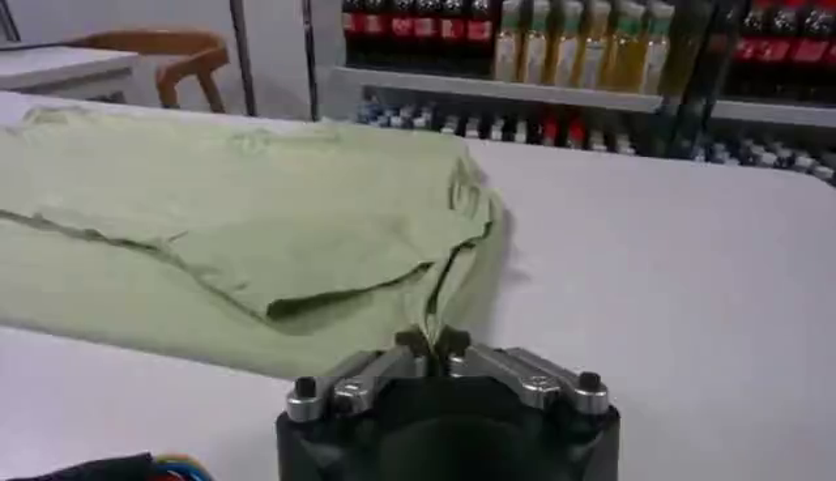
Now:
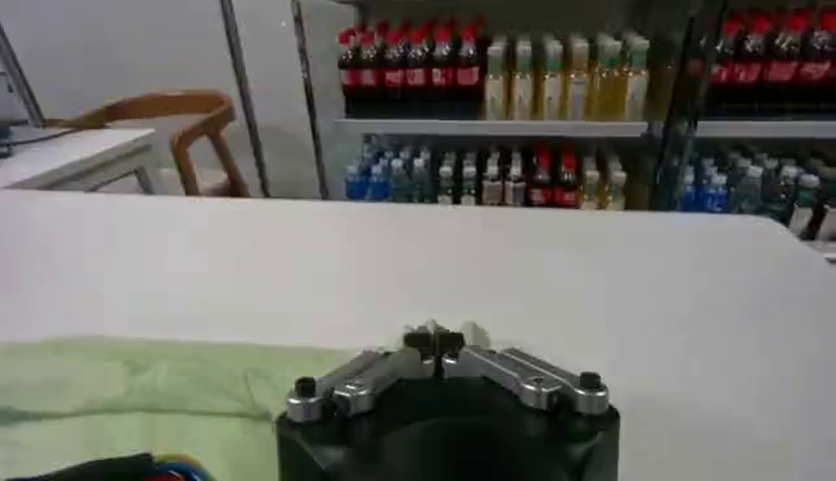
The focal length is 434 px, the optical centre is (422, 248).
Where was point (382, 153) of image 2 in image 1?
[381, 112]
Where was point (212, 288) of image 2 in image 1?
[173, 189]
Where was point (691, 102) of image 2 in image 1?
[712, 78]
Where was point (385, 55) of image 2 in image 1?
[394, 1]
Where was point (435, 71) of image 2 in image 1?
[445, 22]
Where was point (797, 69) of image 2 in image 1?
[826, 51]
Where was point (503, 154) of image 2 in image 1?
[508, 122]
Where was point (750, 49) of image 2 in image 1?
[779, 24]
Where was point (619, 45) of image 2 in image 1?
[642, 8]
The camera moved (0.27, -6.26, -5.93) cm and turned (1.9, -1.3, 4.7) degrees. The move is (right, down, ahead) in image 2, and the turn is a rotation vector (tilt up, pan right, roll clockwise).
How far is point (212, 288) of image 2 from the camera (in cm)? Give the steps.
Match in image 1: (173, 189)
Lens distortion: small
Without the rotation = (173, 189) rotated by (-1.9, 1.3, -4.7) degrees = (183, 224)
Shift in y = 224 - 288 = -64 px
Pixels from centre = 224 - 248 = -24 px
Depth = (focal length * move down - pixels from centre * move ahead) / shift = (434 * (-6.26) - (-24) * (-5.93)) / (-64) = (-2716.84 - 142.32) / (-64) = -2859.16 / (-64) = 44.7 cm
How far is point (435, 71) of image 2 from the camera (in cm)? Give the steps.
Match in image 1: (445, 22)
Lens distortion: small
Without the rotation = (445, 22) rotated by (-1.9, 1.3, -4.7) degrees = (437, 38)
Shift in y = 38 - 71 = -33 px
Pixels from centre = 38 - 248 = -210 px
Depth = (focal length * move down - pixels from centre * move ahead) / shift = (434 * (-6.26) - (-210) * (-5.93)) / (-33) = (-2716.84 - 1245.3) / (-33) = -3962.14 / (-33) = 120.1 cm
